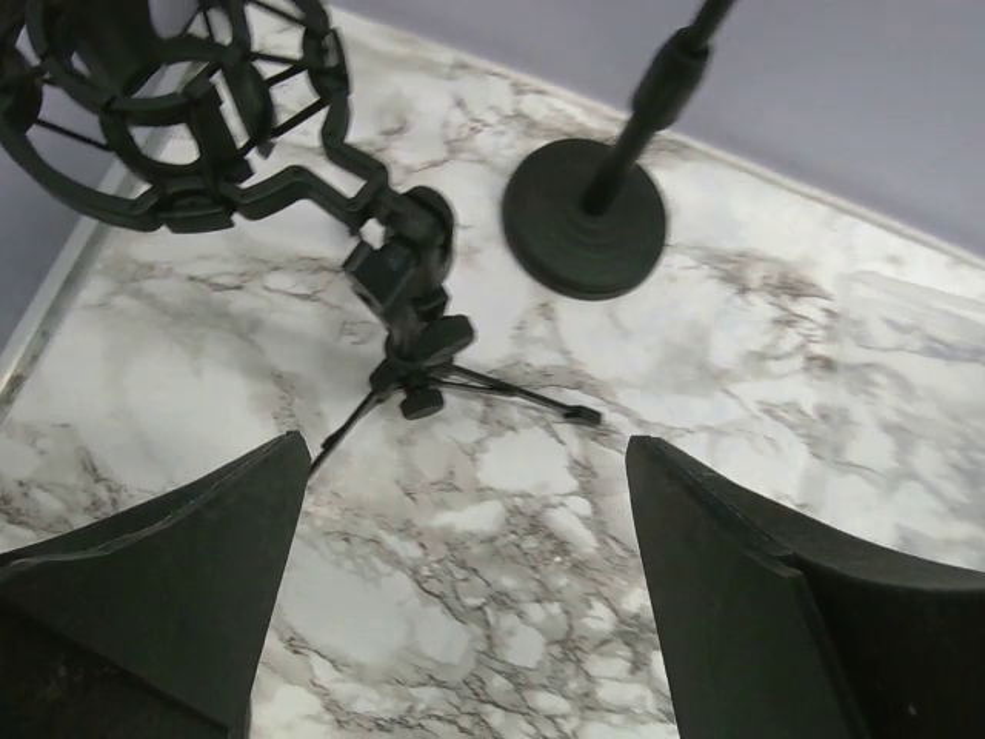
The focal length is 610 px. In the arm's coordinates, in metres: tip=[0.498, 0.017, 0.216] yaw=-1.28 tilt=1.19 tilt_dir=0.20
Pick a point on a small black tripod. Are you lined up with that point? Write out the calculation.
Small black tripod: pixel (397, 277)
Spot straight below the gripper: (414, 514)
Offset right in the picture ≈ -0.020 m
Offset up in the picture ≈ 0.045 m
Picture right, in the arm's axes = (cos(yaw), sin(yaw)) = (cos(-1.28), sin(-1.28)) = (0.287, -0.958)
Picture up, in the arm's axes = (-sin(yaw), cos(yaw)) = (0.958, 0.287)
Move = offset right × picture right + offset up × picture up = -0.020 × (0.287, -0.958) + 0.045 × (0.958, 0.287) = (0.037, 0.032) m
New position = tip + move = (0.498, 0.017) + (0.037, 0.032) = (0.535, 0.049) m
Length of the move = √(0.037² + 0.032²) = 0.049 m
Lined up (within 0.02 m)? 0.049 ≥ 0.02, so no
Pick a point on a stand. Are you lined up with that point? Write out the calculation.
Stand: pixel (582, 208)
Spot straight below the gripper: (414, 514)
Offset right in the picture ≈ 0.095 m
Offset up in the picture ≈ 0.184 m
Picture right, in the arm's axes = (cos(yaw), sin(yaw)) = (cos(-1.28), sin(-1.28)) = (0.287, -0.958)
Picture up, in the arm's axes = (-sin(yaw), cos(yaw)) = (0.958, 0.287)
Move = offset right × picture right + offset up × picture up = 0.095 × (0.287, -0.958) + 0.184 × (0.958, 0.287) = (0.204, -0.038) m
New position = tip + move = (0.498, 0.017) + (0.204, -0.038) = (0.702, -0.021) m
Length of the move = √(0.204² + (-0.038)²) = 0.208 m
Lined up (within 0.02 m)? 0.208 ≥ 0.02, so no
